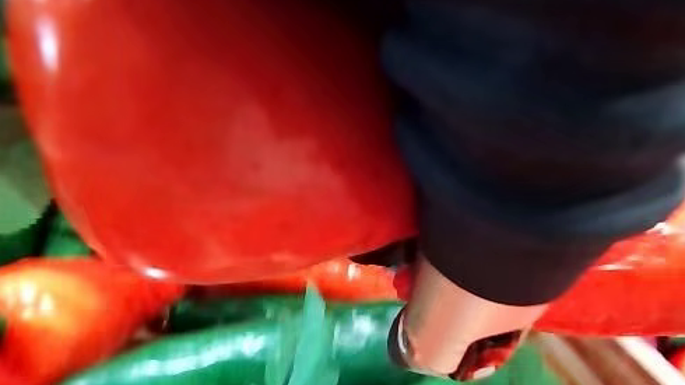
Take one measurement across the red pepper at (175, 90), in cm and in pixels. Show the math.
True size ≈ 5.2 cm
Edge pixels: (30, 130), (362, 40)
Apparent size = √((362 - 30)² + (130 - 40)²) = 344 px
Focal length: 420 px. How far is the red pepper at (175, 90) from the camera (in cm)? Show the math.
Depth = focal length × true size / apparent size = 420 × 5.2 / 344 = 6.3 cm
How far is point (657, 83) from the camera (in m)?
0.05
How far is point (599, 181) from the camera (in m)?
0.06
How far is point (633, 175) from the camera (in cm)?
6.0
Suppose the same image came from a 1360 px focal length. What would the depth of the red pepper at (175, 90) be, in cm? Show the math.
Depth = focal length × true size / apparent size = 1360 × 5.2 / 344 = 20.6 cm
